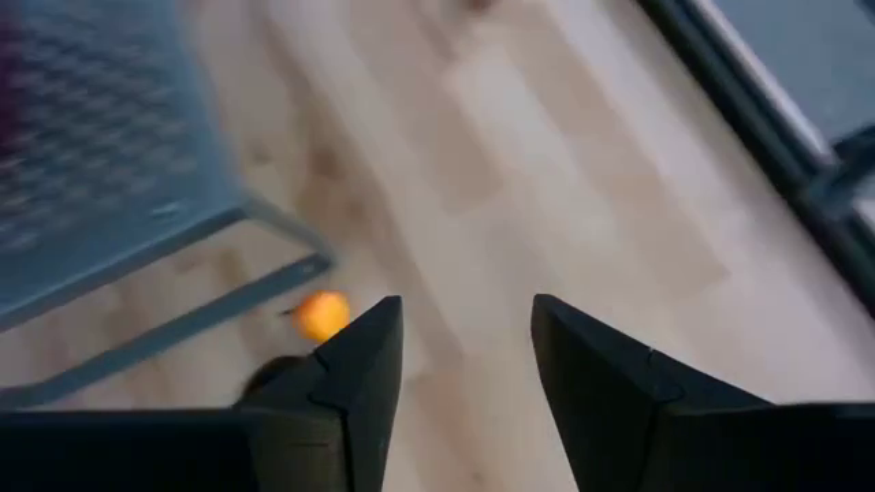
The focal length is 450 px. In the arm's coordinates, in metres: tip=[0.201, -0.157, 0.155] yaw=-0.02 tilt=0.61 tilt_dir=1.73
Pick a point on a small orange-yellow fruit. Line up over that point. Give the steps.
Small orange-yellow fruit: at (320, 316)
Spot straight below the gripper: (486, 339)
Error right in the picture ≈ -0.093 m
Error up in the picture ≈ 0.012 m
Picture right, in the arm's axes = (cos(yaw), sin(yaw)) = (cos(-0.02), sin(-0.02)) = (1.000, -0.020)
Picture up, in the arm's axes = (-sin(yaw), cos(yaw)) = (0.020, 1.000)
Move = error right × picture right + error up × picture up = -0.093 × (1.000, -0.020) + 0.012 × (0.020, 1.000) = (-0.093, 0.014) m
Target = tip + move = (0.201, -0.157) + (-0.093, 0.014) = (0.108, -0.143) m
Distance to move = √((-0.093)² + 0.014²) = 0.094 m
Lined up before the move (within 0.02 m)? 0.094 ≥ 0.02, so no
